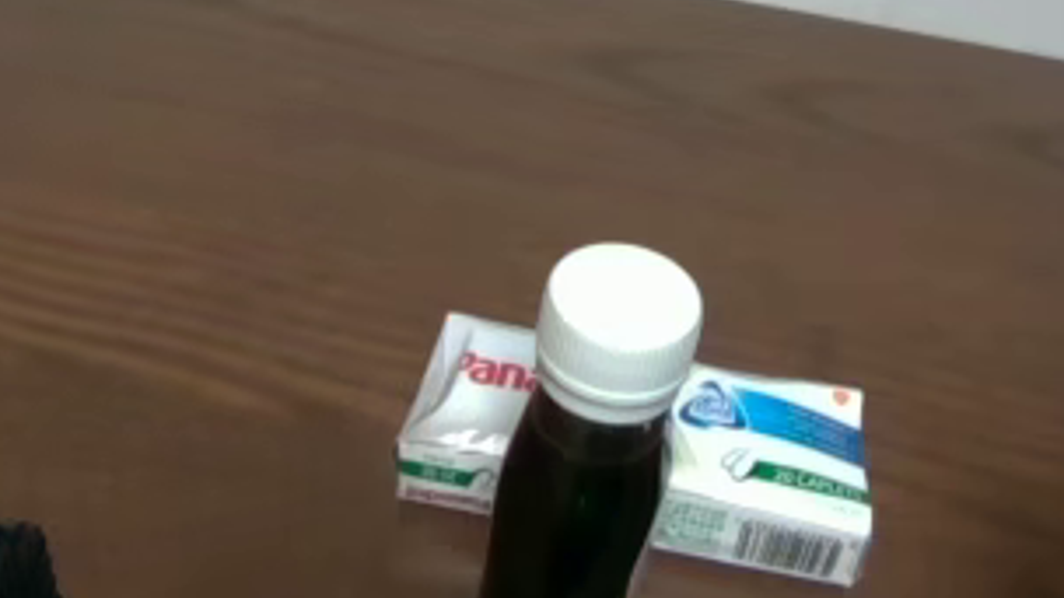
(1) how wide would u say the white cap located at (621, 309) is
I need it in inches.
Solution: It measures about 1 inch.
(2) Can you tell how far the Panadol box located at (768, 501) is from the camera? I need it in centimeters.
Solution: 28 centimeters, roughly.
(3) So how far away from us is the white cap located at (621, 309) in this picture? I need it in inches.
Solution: Its depth is about 8 inches.
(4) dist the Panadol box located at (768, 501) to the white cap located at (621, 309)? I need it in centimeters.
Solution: Approximately 10 centimeters.
